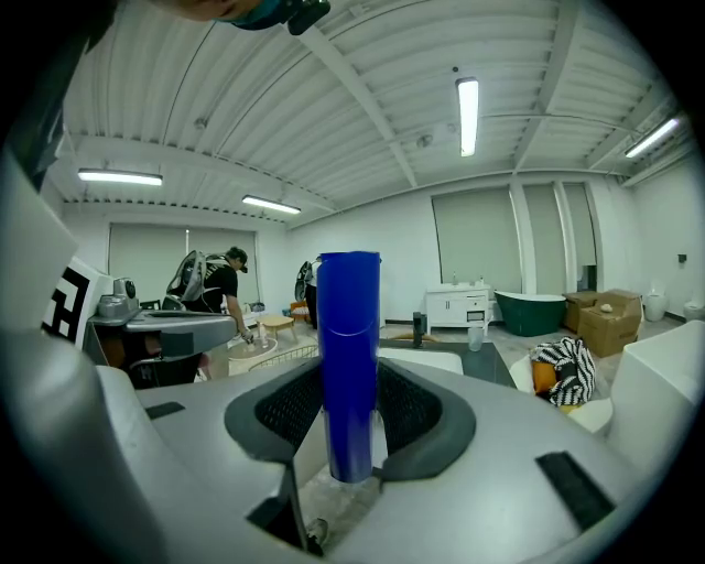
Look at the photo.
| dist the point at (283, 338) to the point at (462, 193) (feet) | 13.9 |
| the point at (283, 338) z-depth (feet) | 9.3 |
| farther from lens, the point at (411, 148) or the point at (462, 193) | point at (462, 193) |
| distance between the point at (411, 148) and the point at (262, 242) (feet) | 13.2 |
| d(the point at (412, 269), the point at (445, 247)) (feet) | 2.4 |
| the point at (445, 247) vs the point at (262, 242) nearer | point at (445, 247) |
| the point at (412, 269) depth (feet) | 10.2 |
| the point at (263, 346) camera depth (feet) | 5.2 |
